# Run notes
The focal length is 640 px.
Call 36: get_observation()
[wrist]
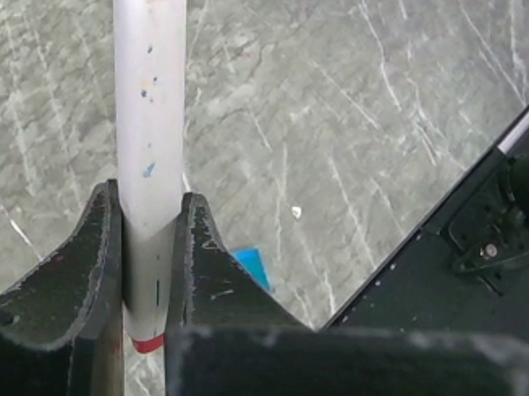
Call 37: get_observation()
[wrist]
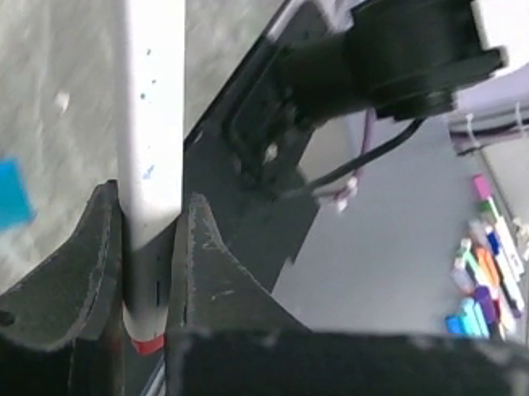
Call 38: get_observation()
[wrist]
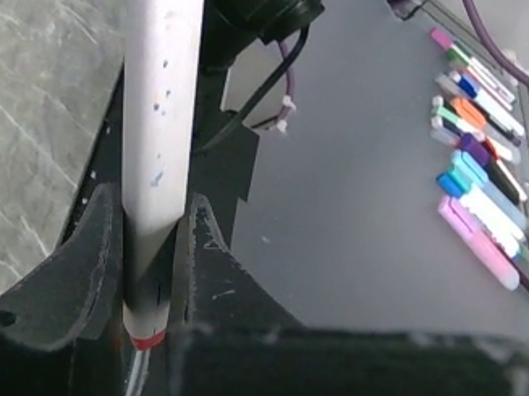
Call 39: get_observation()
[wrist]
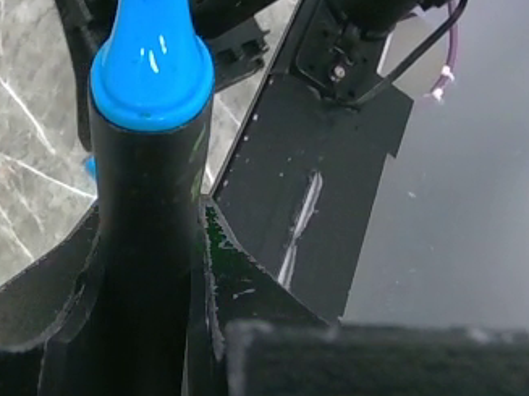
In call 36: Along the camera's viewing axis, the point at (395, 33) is 59.7 centimetres out.
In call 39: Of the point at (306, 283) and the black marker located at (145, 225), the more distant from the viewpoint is the point at (306, 283).
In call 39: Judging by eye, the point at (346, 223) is 48.4 centimetres from the camera.
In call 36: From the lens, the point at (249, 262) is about 44.7 centimetres away.
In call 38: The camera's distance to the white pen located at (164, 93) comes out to 10.5 centimetres.
